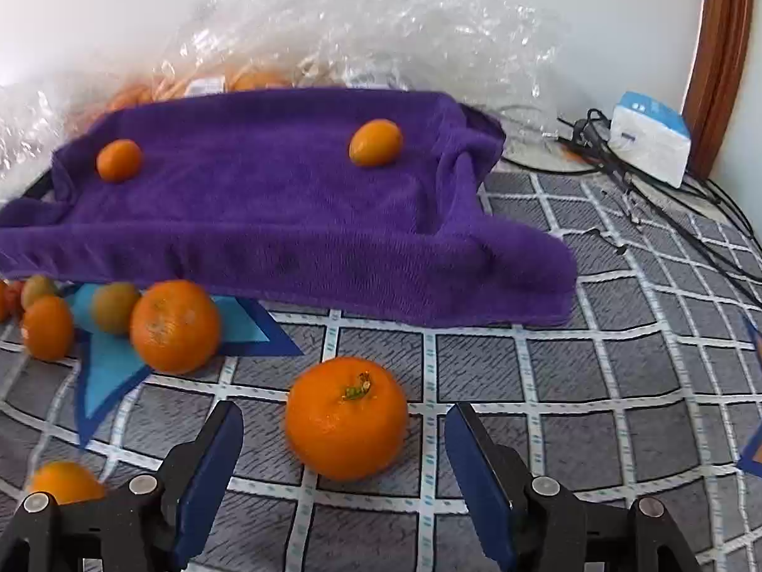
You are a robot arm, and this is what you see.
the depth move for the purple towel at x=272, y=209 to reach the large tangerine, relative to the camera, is closer
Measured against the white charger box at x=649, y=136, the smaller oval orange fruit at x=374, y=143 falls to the left in the image.
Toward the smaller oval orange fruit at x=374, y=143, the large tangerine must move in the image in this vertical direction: up.
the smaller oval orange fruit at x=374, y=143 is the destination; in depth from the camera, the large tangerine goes farther
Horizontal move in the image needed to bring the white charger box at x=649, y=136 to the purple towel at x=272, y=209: left.
